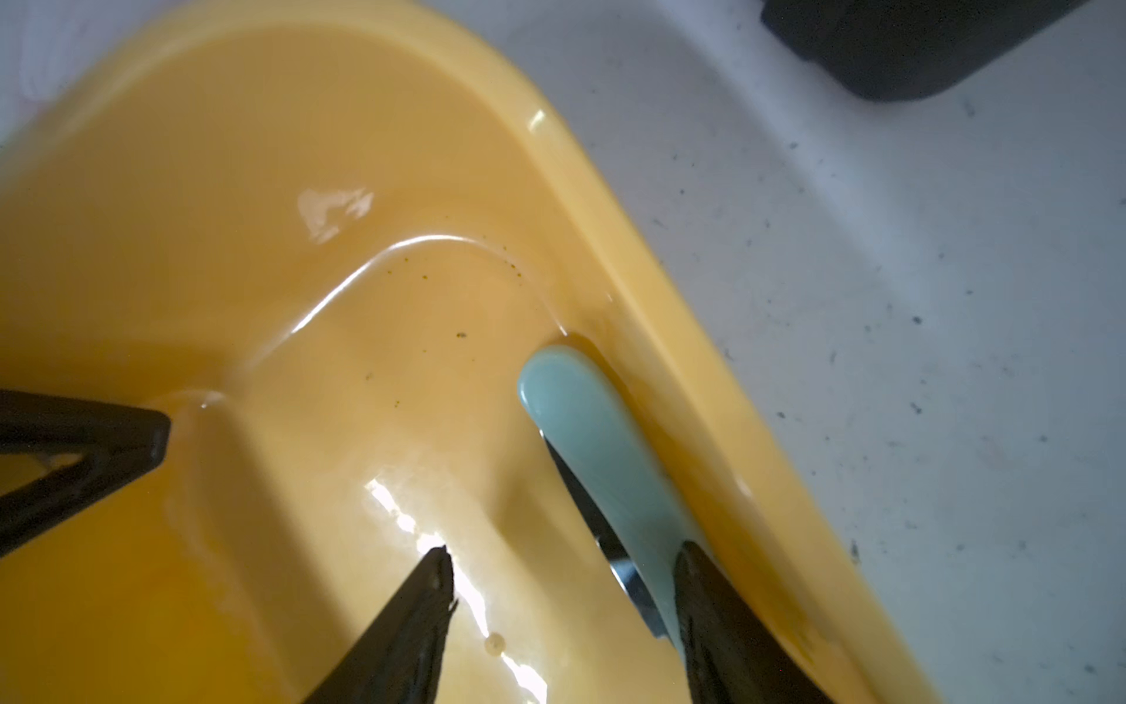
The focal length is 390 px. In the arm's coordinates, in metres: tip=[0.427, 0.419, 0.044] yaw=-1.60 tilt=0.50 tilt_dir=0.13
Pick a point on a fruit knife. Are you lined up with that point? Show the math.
Fruit knife: pixel (600, 450)
Where the gripper would land: (564, 537)
Gap right in the image ≈ 0.009 m
Gap up in the image ≈ 0.026 m
Image right, in the arm's axes = (cos(yaw), sin(yaw)) = (cos(-1.60), sin(-1.60)) = (-0.029, -1.000)
Image up, in the arm's axes = (-sin(yaw), cos(yaw)) = (1.000, -0.029)
Move = gap right · image right + gap up · image up = 0.009 · (-0.029, -1.000) + 0.026 · (1.000, -0.029) = (0.026, -0.010) m
New position = tip + move = (0.427, 0.419) + (0.026, -0.010) = (0.453, 0.409) m
Distance to move = √(0.026² + (-0.010)²) = 0.028 m
Lined up (within 0.02 m)? 0.028 ≥ 0.02, so no
